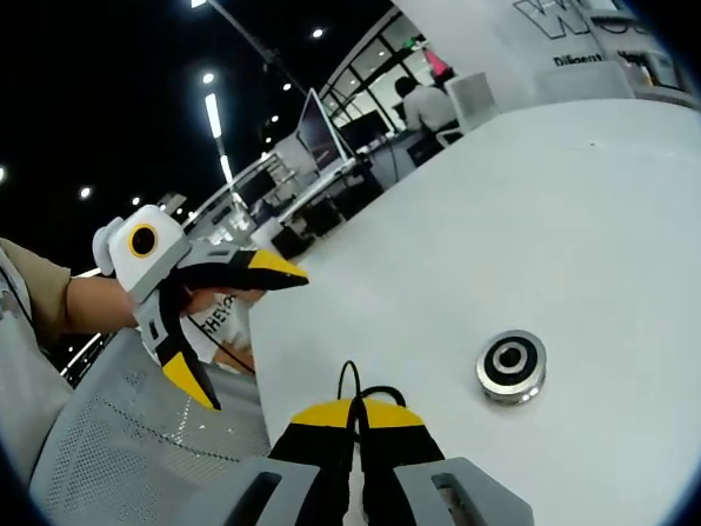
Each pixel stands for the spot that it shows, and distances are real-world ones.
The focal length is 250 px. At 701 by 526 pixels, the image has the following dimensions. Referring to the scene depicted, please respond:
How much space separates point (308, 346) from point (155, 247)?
0.190m

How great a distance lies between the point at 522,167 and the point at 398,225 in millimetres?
235

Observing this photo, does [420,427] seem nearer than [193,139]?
Yes

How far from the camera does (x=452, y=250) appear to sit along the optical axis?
25.4 centimetres

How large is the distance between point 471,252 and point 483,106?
5.485 ft

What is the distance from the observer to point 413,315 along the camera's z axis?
21.1 centimetres

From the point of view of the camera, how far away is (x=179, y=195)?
319.8 centimetres

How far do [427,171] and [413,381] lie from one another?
0.552 metres

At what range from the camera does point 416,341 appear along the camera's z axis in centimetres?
18.4

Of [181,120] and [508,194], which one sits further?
[181,120]

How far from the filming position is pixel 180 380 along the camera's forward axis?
0.121 meters

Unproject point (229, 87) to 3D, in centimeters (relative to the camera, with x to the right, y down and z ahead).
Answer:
(-145.7, -213.8, 219.6)

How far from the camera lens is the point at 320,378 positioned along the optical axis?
212 mm

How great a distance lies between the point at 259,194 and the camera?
298.9cm

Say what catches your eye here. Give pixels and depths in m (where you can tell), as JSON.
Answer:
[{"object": "wheel", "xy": [509, 366], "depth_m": 0.104}, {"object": "thin black ring", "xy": [348, 378]}]

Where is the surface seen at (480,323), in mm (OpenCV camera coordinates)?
(95, 43, 160)

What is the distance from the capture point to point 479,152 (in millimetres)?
485

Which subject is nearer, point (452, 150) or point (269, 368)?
point (269, 368)
